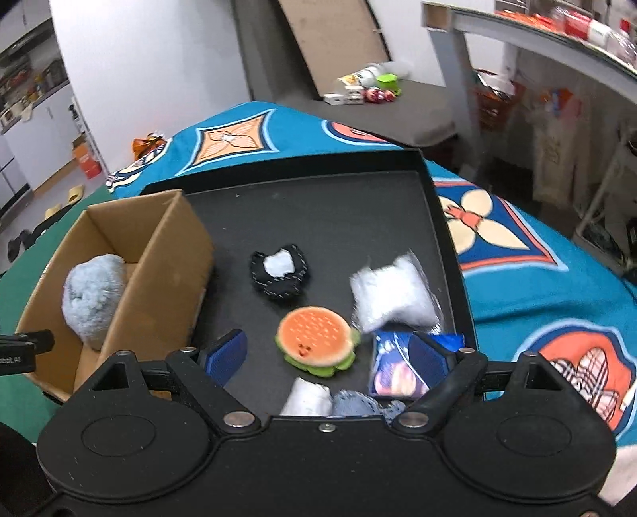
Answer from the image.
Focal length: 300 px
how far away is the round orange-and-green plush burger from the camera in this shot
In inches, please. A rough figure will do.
Looks like 8 inches.
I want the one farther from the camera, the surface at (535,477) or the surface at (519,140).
It would be the surface at (519,140).
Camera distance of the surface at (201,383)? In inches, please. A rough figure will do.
It's roughly 3 inches from the lens.
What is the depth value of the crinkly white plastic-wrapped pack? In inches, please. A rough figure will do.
About 9 inches from the camera.
